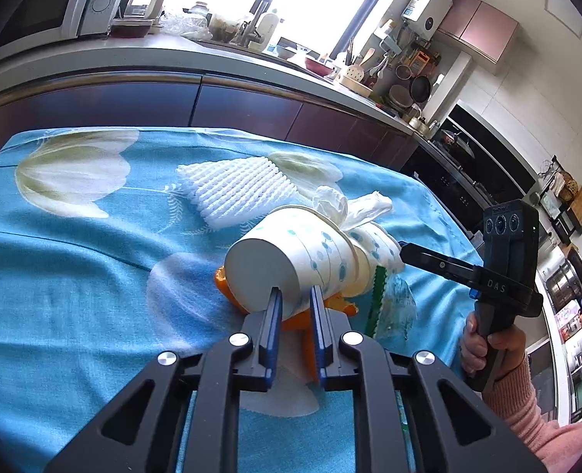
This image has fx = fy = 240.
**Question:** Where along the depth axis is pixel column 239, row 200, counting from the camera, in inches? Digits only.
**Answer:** 8.1

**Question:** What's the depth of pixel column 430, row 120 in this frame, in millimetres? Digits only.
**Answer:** 1516

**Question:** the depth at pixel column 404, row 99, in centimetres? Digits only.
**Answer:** 154.6

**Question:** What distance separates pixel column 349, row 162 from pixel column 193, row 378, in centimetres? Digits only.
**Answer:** 40.8

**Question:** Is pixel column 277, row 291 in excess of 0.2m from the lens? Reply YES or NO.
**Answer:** NO

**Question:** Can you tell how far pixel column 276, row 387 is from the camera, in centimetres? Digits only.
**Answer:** 13.2

